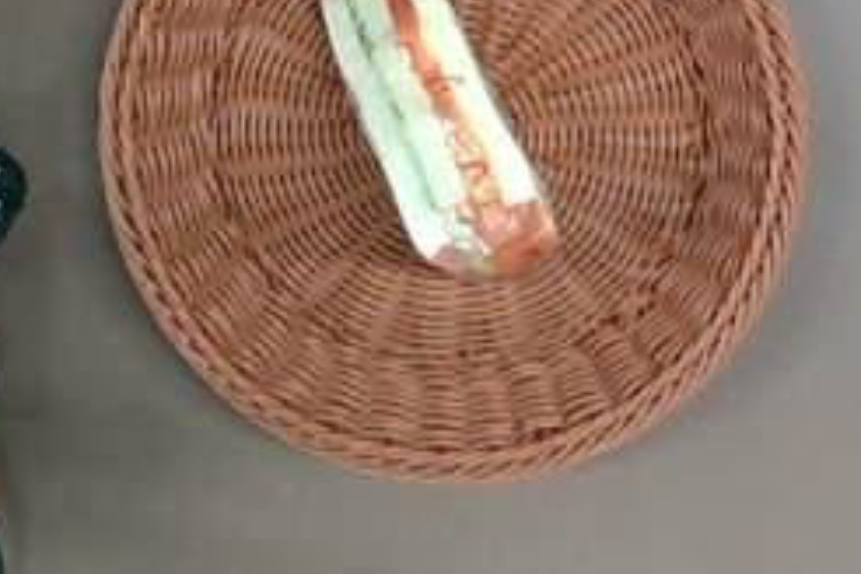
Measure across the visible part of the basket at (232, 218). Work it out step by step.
Actual size ≈ 29.1 cm
Edges: (99, 131), (806, 131)
Apparent size = 806 − 99 = 707 px
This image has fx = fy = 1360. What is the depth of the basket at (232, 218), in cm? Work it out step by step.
Distance = focal length × actual size ÷ apparent size = 1360 × 29.1 ÷ 707 = 56.0 cm
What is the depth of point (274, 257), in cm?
60.6
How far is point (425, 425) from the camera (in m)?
0.593
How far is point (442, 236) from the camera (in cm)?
48.7
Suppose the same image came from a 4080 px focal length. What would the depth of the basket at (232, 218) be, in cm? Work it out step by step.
Distance = focal length × actual size ÷ apparent size = 4080 × 29.1 ÷ 707 = 167.9 cm
